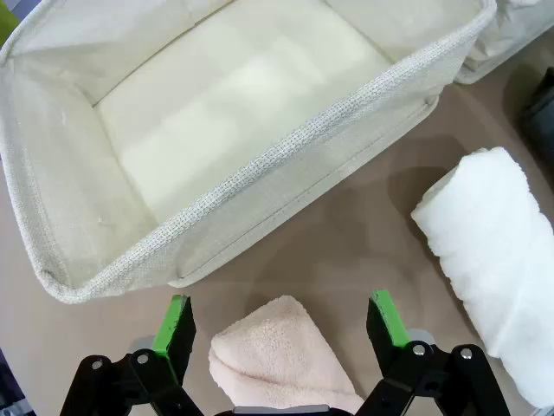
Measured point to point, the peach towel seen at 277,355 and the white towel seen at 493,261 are 14.6 cm apart.
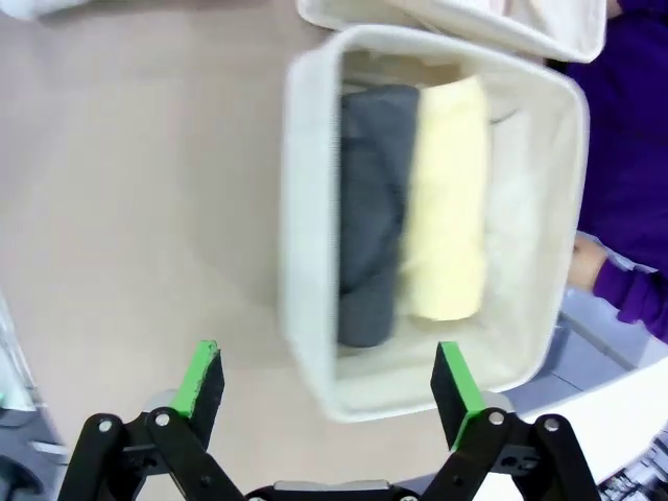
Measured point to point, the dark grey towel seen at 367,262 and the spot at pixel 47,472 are 193.9 cm apart.
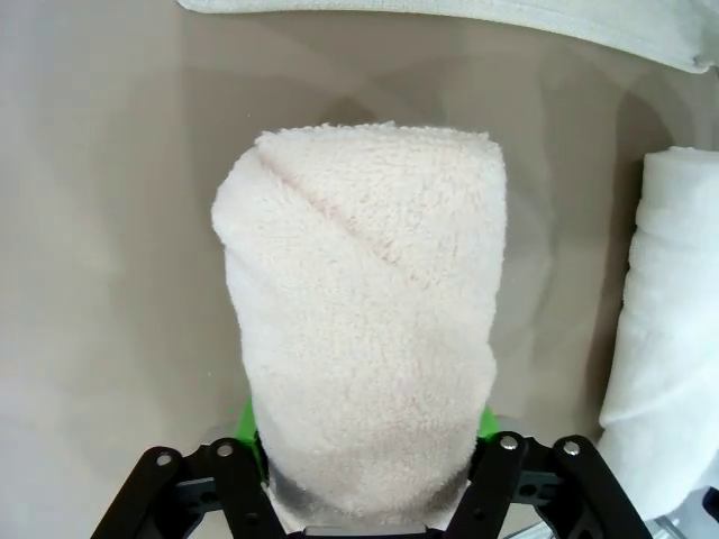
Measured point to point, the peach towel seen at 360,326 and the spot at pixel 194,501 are 6.6 cm apart.
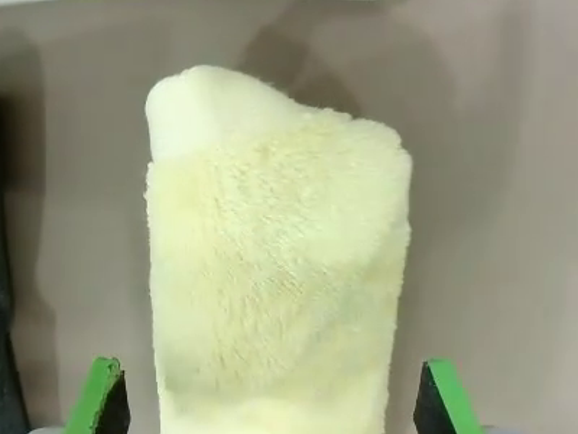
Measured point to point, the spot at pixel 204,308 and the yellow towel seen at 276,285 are 2.0 cm apart.
